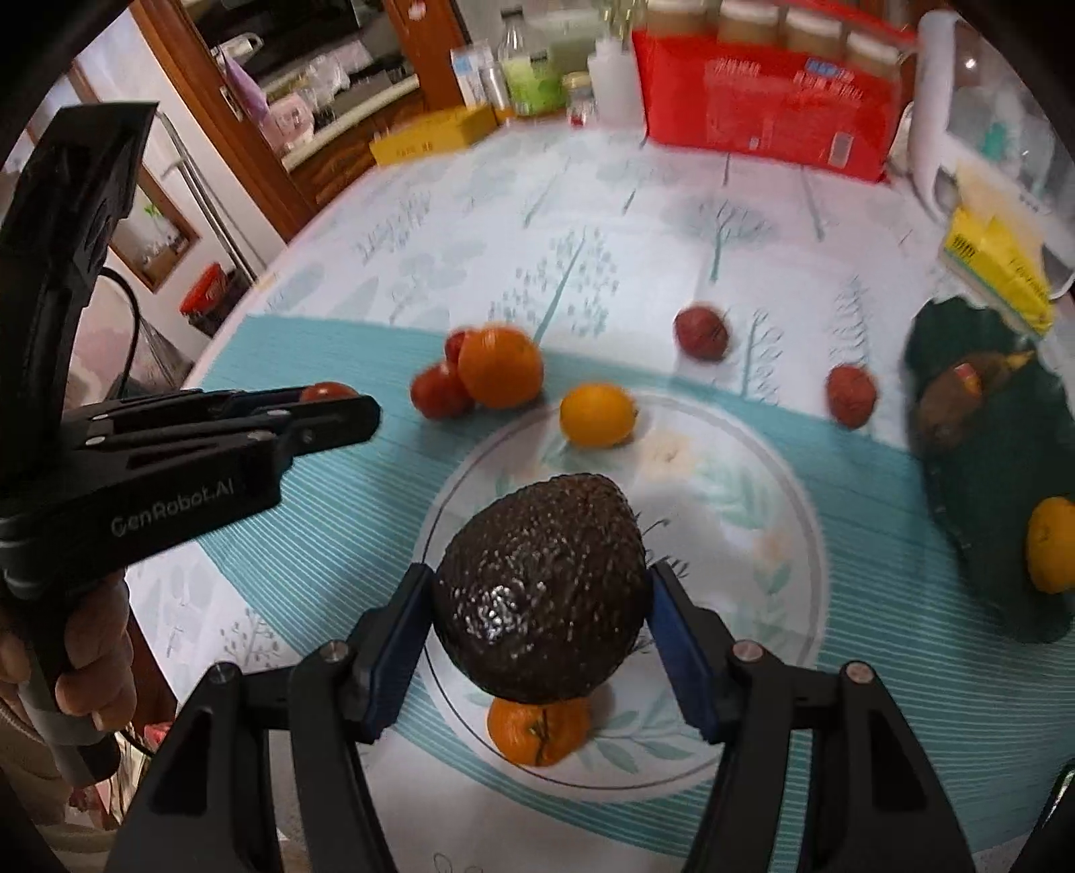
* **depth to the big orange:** 198 millimeters.
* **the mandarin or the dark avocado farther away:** The mandarin.
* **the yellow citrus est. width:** 37 millimeters.
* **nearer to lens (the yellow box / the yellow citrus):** The yellow citrus.
